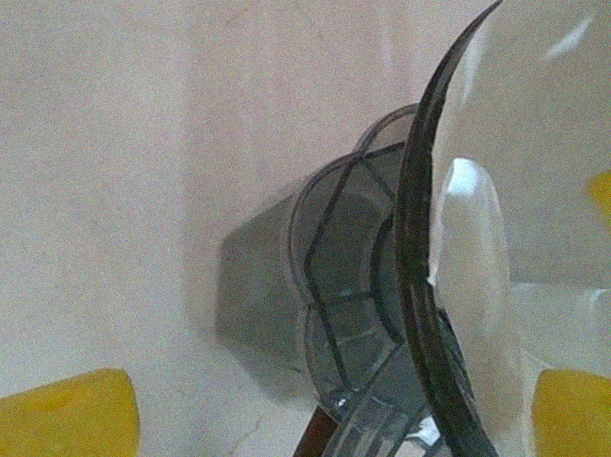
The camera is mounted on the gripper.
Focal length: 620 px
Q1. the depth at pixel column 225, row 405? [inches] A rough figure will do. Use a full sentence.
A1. From the viewpoint of this photo, pixel column 225, row 405 is 10 inches away.

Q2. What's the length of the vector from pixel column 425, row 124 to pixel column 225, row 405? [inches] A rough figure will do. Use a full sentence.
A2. Pixel column 425, row 124 and pixel column 225, row 405 are 7 inches apart.

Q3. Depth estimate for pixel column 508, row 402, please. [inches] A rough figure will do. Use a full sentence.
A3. From the look of it, pixel column 508, row 402 is 4 inches from the camera.

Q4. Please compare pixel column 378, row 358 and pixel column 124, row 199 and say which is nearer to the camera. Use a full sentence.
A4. Out of pixel column 378, row 358 and pixel column 124, row 199, closest to the camera is pixel column 378, row 358.

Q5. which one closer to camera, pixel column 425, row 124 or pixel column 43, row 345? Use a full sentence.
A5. Weighing pixel column 425, row 124 against pixel column 43, row 345 for camera distance, the nearer is pixel column 425, row 124.

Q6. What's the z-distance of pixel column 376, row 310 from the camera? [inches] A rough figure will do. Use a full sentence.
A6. The distance from the camera to pixel column 376, row 310 is 6 inches.

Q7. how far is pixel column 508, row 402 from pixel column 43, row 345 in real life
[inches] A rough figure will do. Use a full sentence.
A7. The Euclidean distance from pixel column 43, row 345 to pixel column 508, row 402 measures 7 inches.

